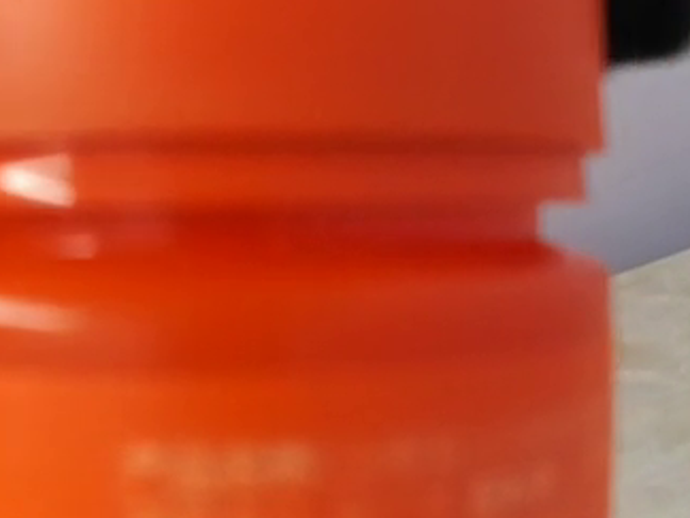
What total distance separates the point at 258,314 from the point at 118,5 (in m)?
0.02

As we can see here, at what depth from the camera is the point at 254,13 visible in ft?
0.16

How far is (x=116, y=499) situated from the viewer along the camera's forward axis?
2.02 inches

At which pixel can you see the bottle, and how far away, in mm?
(228, 352), 51 mm

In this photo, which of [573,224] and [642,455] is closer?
[642,455]

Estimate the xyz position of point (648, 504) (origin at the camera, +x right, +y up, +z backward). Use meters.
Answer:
(0.150, -0.120, -0.526)

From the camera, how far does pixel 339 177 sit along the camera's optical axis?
0.171 ft

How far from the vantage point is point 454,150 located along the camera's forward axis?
5.5cm

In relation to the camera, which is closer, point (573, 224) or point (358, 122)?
point (358, 122)

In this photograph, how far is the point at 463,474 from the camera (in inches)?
2.22

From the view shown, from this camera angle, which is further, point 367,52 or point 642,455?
point 642,455

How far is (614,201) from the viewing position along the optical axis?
0.76 metres

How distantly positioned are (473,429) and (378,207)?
0.01 m

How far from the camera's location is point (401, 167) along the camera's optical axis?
0.05m

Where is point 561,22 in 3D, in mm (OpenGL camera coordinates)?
(12, 13, -60)

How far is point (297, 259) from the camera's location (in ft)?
0.17
